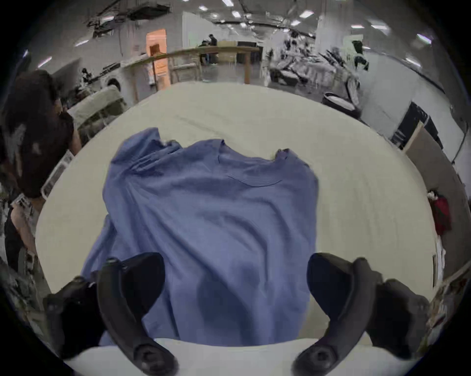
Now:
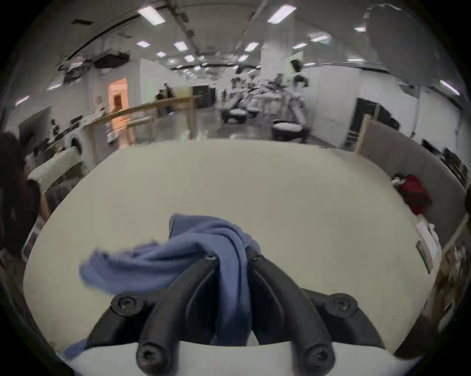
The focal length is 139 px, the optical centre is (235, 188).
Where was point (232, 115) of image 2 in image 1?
[283, 76]
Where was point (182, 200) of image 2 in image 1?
[288, 134]
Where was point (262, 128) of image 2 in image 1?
[312, 96]
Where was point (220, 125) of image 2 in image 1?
[268, 83]
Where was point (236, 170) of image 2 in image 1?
[323, 125]
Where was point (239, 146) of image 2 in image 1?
[314, 104]
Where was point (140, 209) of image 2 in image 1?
[241, 132]
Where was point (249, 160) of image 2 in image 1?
[329, 120]
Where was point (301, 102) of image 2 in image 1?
[357, 83]
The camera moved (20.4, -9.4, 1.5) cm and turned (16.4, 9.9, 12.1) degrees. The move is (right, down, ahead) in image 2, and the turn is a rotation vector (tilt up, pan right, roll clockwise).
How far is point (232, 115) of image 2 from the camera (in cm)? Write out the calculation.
Same point in image 1: (283, 76)
Lens distortion: too large to triangulate
Depth by eye ≈ 315.5 cm
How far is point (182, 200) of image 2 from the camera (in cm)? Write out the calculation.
Same point in image 1: (288, 134)
Lens distortion: too large to triangulate
Depth by eye ≈ 37.2 cm
